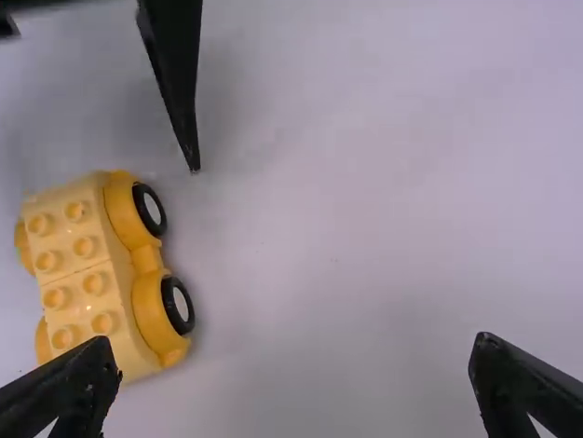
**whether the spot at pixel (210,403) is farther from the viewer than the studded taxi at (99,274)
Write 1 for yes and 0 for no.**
1

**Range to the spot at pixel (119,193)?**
15.8 centimetres, roughly.

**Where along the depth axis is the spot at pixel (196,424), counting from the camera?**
The camera is 16.6 centimetres from the spot at pixel (196,424).

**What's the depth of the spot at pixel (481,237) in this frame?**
It's 17.7 centimetres away.

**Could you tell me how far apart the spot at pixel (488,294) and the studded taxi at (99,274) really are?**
Around 17.2 centimetres.

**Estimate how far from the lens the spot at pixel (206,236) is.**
Close to 18.6 centimetres.

